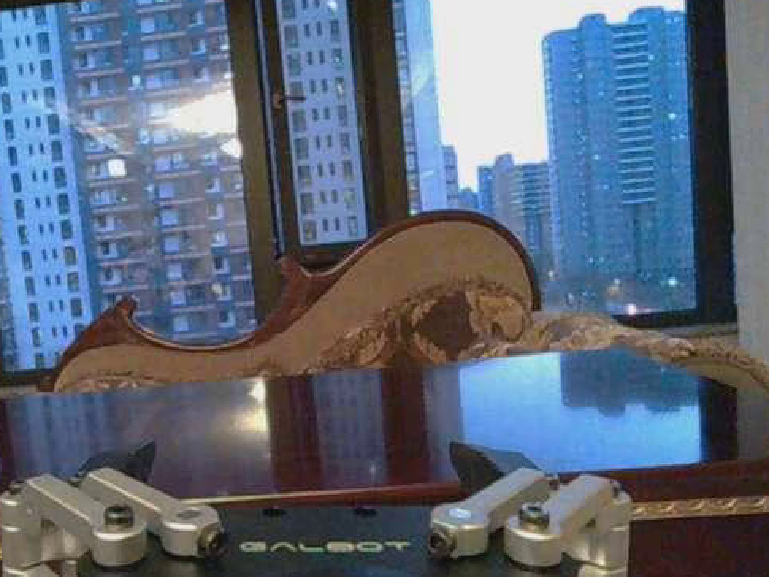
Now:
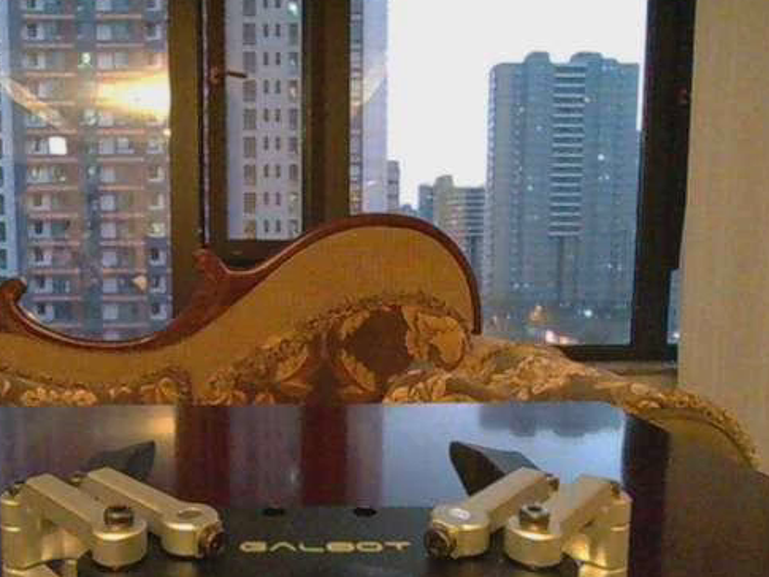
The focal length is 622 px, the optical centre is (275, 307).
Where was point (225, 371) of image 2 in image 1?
[315, 360]
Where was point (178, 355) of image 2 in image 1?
[272, 350]
